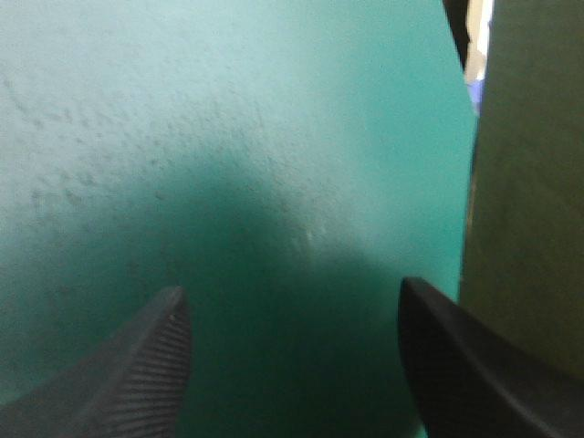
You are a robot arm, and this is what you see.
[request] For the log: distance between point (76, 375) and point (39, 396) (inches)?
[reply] 0.3 in
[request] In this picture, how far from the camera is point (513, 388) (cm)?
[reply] 6.9 cm
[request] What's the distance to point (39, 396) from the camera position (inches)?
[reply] 2.8 in
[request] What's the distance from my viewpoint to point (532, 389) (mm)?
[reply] 69 mm
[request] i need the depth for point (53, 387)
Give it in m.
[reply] 0.075 m
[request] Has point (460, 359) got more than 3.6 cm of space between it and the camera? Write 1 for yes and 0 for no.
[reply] 1
